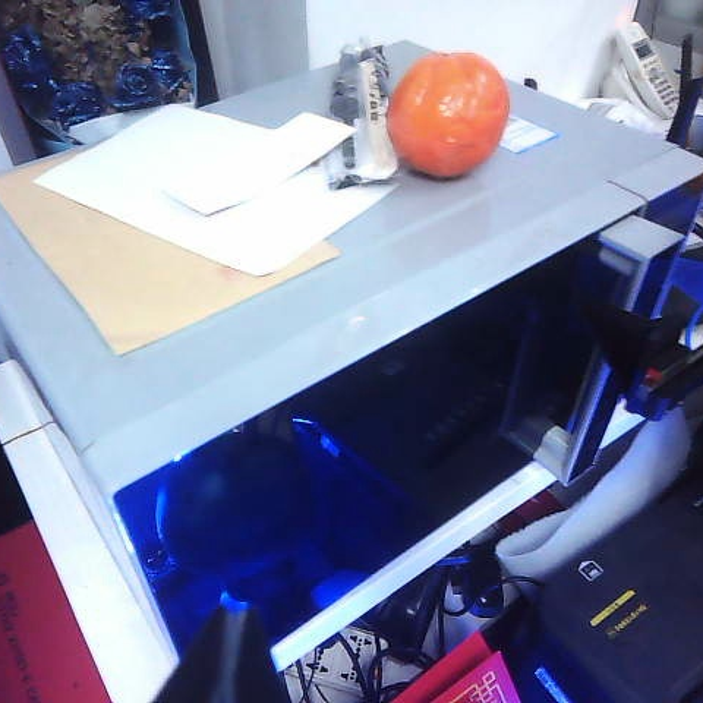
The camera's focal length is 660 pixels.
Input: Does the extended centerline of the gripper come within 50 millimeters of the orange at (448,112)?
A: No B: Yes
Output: A
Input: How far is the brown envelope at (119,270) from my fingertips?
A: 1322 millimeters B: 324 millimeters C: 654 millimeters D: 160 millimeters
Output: B
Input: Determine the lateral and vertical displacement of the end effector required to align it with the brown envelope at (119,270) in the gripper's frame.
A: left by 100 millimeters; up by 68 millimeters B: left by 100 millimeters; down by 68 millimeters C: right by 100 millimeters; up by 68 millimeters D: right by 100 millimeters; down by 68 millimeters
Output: B
